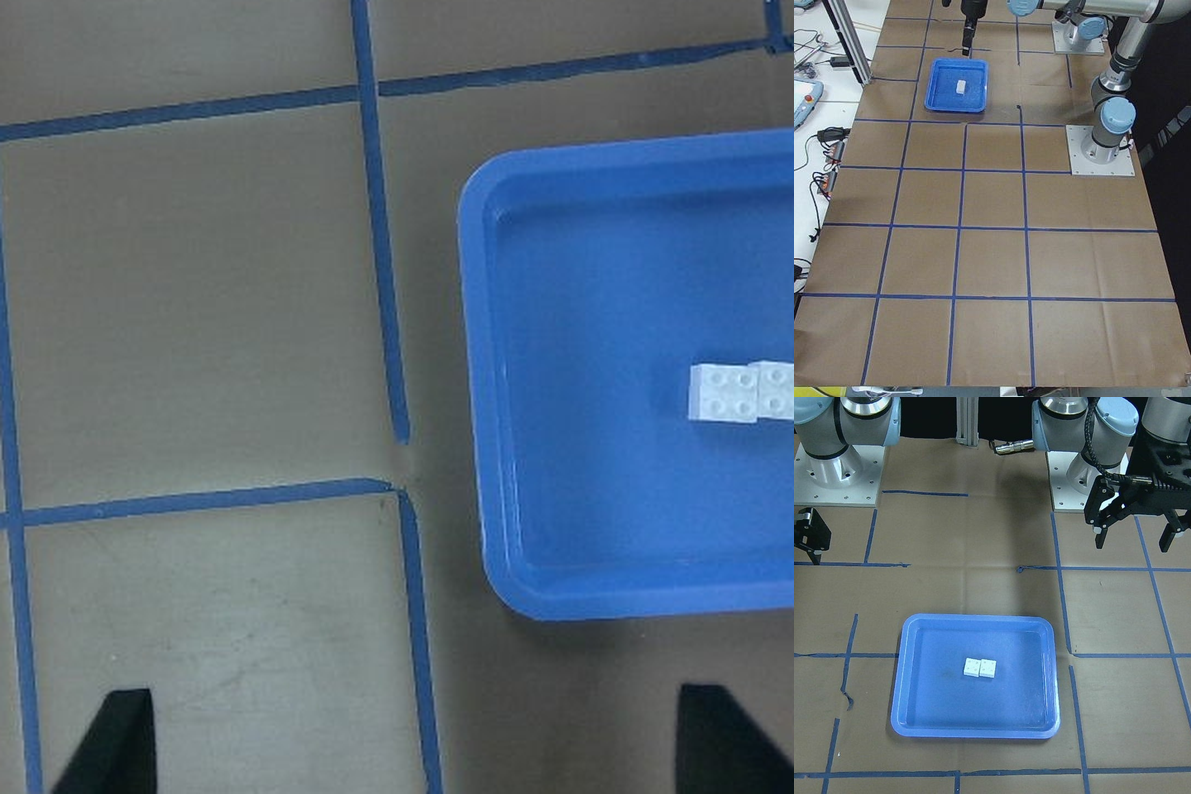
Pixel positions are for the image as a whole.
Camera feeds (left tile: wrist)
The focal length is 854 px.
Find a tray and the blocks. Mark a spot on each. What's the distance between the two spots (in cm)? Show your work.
Tray: pixel (590, 534), depth ≈ 50.6 cm
Blocks: pixel (755, 392), depth ≈ 48.5 cm
Offset in the image plane ≈ 12.3 cm
Depth offset = 50.6 − 48.5 = 2.1 cm
Straight-line distance = √(offset in the image plane² + depth offset²) = √(12.3² + 2.1²) = 12.5 cm
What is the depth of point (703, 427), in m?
0.505
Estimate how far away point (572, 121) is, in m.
0.516
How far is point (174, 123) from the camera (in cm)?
52.9
